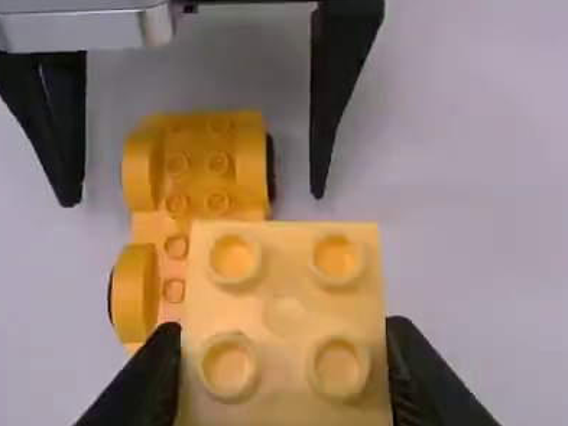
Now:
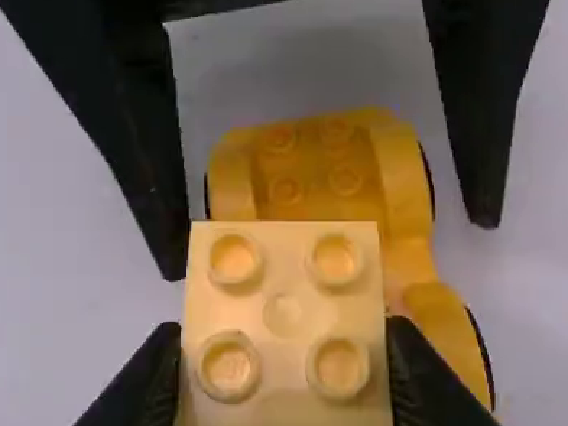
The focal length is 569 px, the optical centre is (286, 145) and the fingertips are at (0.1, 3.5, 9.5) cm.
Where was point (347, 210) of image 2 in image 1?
[217, 183]
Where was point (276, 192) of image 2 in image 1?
[169, 167]
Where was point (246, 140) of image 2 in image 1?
[153, 127]
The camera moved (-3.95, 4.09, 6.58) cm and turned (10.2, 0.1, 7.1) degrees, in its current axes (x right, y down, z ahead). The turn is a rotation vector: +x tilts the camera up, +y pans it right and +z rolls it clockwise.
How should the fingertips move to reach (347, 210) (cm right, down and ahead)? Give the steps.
Same point in image 1: (217, 183)
Lens distortion: small
With the camera's turn undone = (217, 183) rotated by (-10.2, -0.1, -7.1) degrees = (226, 296)
Disparity in x = 226 - 347 = -121 px
Pixels from centre = 226 - 286 = -60 px
Depth = (focal length * move right - pixels from centre * move ahead) / disparity = (569 * (-3.95) - (-60) * 6.58) / (-121) = (-2247.55 - (-394.8)) / (-121) = -1852.75 / (-121) = 15.3 cm
Right of the camera = (x - centre x) * depth / focal length = (347 - 286) * 15.3 / 569 = 1.6 cm
Down from the camera = (y - centre y) * depth / focal length = (210 - 145) * 15.3 / 569 = 1.7 cm
Offset = (right, down, depth) - fingertips = (1.6, 1.7, 15.3) - (0.1, 3.5, 9.5) = (1.5, -1.8, 5.8) cm
Between the fingers? no
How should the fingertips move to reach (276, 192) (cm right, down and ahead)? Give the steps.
Same point in image 1: (169, 167)
Lens distortion: small
With the camera's turn undone = (169, 167) rotated by (-10.2, -0.1, -7.1) degrees = (175, 285)
Disparity in x = 175 - 276 = -101 px
Pixels from centre = 175 - 286 = -111 px
Depth = (focal length * move right - pixels from centre * move ahead) / disparity = (569 * (-3.95) - (-111) * 6.58) / (-101) = (-2247.55 - (-730.38)) / (-101) = -1517.17 / (-101) = 15.0 cm
Right of the camera = (x - centre x) * depth / focal length = (276 - 286) * 15.0 / 569 = -0.3 cm
Down from the camera = (y - centre y) * depth / focal length = (192 - 145) * 15.0 / 569 = 1.2 cm
Offset = (right, down, depth) - fingertips = (-0.3, 1.2, 15.0) - (0.1, 3.5, 9.5) = (-0.4, -2.3, 5.5) cm
Between the fingers? no
